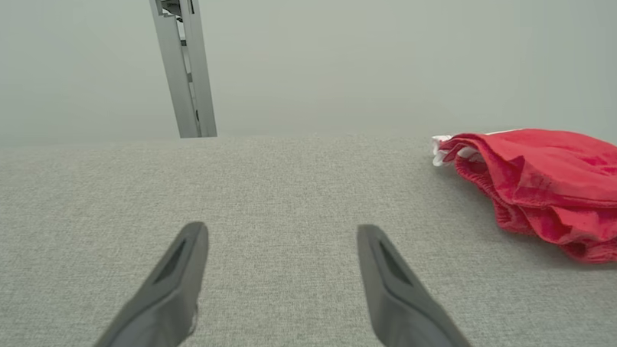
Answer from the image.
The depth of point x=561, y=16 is 71.6 centimeters.
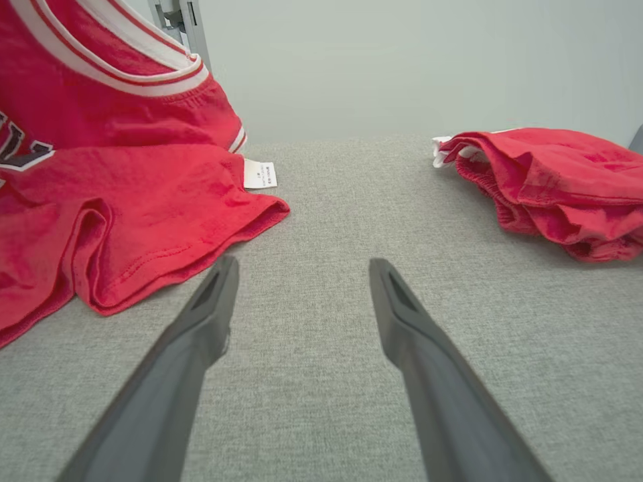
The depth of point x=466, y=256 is 22.6 centimeters.
